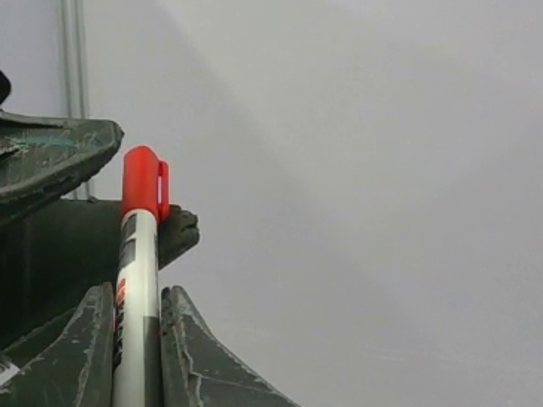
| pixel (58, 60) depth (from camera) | 980 mm |
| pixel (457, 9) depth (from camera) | 750 mm |
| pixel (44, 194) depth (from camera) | 164 mm |
